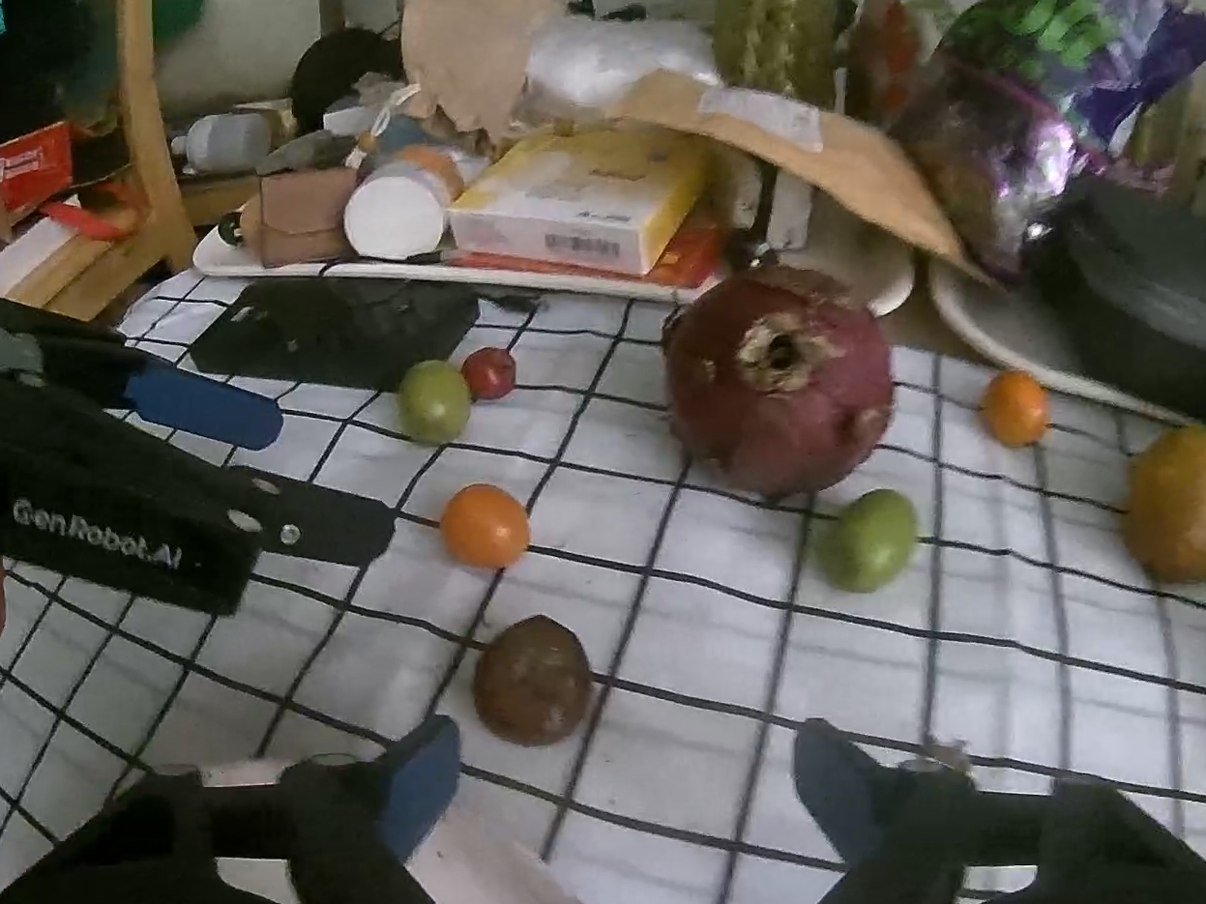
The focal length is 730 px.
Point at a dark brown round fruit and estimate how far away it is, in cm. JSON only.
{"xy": [532, 686], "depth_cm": 18.8}
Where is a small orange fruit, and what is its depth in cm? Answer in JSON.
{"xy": [484, 525], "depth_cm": 22.1}
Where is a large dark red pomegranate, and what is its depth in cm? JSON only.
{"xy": [779, 364], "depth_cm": 20.2}
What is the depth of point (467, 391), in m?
0.265
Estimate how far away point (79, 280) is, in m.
0.557
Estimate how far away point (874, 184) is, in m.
0.280
